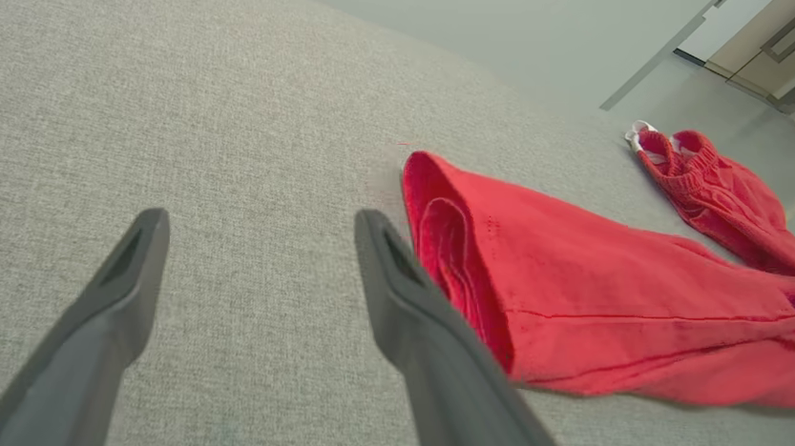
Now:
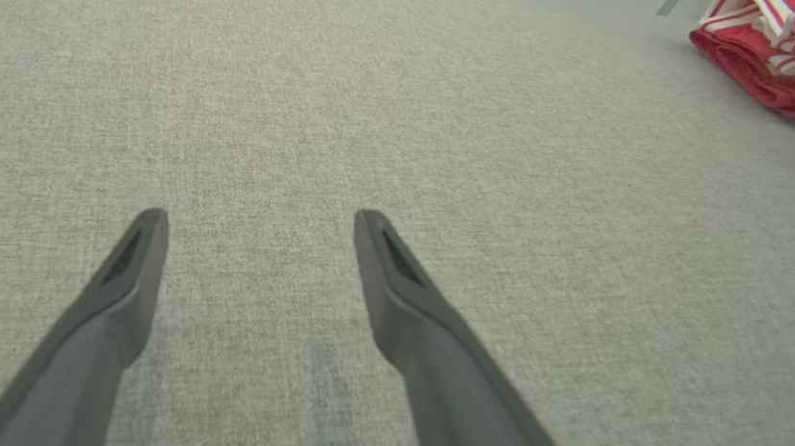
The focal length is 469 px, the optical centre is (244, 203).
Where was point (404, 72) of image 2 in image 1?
[376, 106]
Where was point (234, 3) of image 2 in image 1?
[261, 25]
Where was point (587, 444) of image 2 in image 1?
hidden
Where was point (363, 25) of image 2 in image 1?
[354, 64]
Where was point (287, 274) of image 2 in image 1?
[273, 218]
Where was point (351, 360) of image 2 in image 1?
[304, 275]
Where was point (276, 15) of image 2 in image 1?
[291, 42]
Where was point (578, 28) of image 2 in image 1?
[517, 101]
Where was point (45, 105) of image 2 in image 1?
[122, 72]
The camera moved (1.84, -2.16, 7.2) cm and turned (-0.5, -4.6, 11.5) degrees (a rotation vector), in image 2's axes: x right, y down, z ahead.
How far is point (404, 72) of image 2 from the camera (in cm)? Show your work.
Match in image 1: (376, 106)
Lens distortion: small
Corrected for the turn = (376, 106) rotated by (0.5, 4.6, -11.5) degrees = (394, 70)
Shift in x = 394 - 404 = -10 px
Pixels from centre = 394 - 244 = 150 px
Depth = (focal length * move right - pixels from centre * move ahead) / shift = (469 * 1.84 - 150 * 7.2) / (-10) = (862.96 - 1080) / (-10) = -217.04 / (-10) = 21.7 cm
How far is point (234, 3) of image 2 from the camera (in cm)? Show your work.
Match in image 1: (261, 25)
Lens distortion: small
Corrected for the turn = (261, 25) rotated by (0.5, 4.6, -11.5) degrees = (262, 16)
Shift in x = 262 - 234 = 28 px
Pixels from centre = 262 - 244 = 18 px
Depth = (focal length * move right - pixels from centre * move ahead) / shift = (469 * 1.84 - 18 * 7.2) / 28 = (862.96 - 129.6) / 28 = 733.36 / 28 = 26.2 cm
